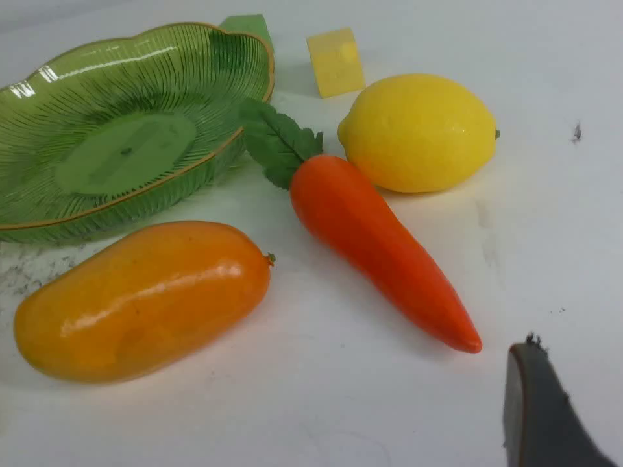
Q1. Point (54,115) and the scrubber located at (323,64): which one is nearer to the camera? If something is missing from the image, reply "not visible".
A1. not visible

